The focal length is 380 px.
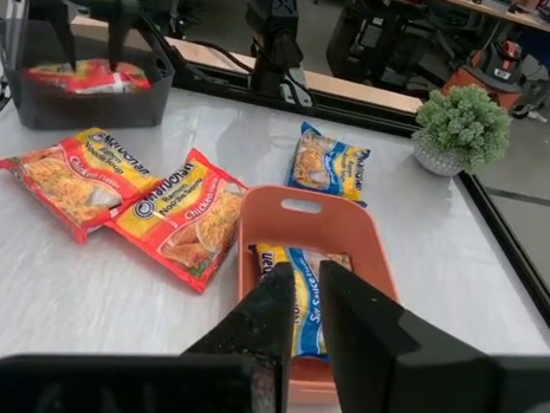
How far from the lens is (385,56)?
108.76 inches

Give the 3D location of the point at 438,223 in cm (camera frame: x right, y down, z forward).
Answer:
(24.1, 2.5, 57.0)

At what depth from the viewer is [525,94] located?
10.849ft

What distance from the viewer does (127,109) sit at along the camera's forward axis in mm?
494

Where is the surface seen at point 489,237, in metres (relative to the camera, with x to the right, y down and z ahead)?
(0.323, 0.047, 0.580)

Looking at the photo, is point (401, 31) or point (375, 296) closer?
point (375, 296)

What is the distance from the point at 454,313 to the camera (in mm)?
455

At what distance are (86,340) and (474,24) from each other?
4.075 m

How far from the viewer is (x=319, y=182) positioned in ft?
1.664

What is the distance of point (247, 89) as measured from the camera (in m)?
0.648

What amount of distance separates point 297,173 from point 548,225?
7.630 ft

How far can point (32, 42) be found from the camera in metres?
0.495

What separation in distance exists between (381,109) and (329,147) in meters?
0.230

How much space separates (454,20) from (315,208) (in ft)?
12.248

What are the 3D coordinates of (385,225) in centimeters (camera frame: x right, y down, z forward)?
(15.1, 2.6, 53.1)

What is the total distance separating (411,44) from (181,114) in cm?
263.7

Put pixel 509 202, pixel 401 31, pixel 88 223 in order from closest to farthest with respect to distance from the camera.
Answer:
pixel 88 223
pixel 509 202
pixel 401 31

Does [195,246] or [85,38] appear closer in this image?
[195,246]

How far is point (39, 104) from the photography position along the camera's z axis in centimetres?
43.9

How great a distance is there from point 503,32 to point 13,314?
355.6cm

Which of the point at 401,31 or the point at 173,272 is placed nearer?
the point at 173,272

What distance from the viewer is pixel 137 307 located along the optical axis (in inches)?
13.67

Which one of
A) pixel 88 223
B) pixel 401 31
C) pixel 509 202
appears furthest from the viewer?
pixel 401 31
